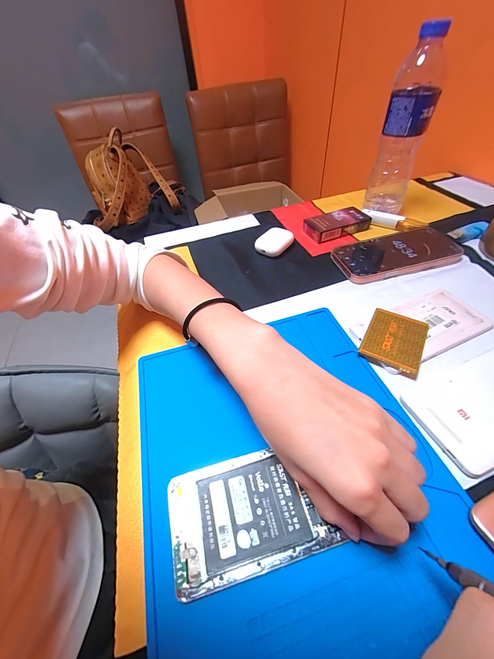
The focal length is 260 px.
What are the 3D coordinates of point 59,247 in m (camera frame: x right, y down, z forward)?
(-0.159, -0.070, 0.224)

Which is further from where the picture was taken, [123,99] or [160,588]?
[123,99]

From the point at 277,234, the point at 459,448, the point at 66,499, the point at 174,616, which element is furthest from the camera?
the point at 277,234

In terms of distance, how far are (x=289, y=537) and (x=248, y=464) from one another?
0.054 metres

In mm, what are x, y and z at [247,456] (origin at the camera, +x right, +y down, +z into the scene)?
(1, 104, 217)

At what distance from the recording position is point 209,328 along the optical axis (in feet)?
0.646

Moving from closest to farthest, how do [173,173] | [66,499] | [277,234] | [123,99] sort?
[66,499], [277,234], [123,99], [173,173]

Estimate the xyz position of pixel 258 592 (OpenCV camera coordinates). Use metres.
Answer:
(0.007, 0.164, 0.166)

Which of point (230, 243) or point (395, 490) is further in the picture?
point (230, 243)

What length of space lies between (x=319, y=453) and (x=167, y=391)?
0.577 feet

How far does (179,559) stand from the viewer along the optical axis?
0.576 ft

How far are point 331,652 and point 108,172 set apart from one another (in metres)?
1.199

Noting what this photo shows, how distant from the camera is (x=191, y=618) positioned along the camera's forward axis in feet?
0.528

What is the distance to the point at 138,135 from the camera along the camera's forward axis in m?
1.134

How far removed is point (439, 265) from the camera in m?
0.366

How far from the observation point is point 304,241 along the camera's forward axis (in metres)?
0.437

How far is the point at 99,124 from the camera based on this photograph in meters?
1.065

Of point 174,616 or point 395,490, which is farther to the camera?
point 174,616

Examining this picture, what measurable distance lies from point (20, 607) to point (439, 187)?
83.4 cm

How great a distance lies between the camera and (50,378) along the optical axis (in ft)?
1.467

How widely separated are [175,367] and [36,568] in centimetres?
21.8

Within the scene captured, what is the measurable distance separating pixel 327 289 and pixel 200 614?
32.7 centimetres

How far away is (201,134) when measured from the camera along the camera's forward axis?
1037mm
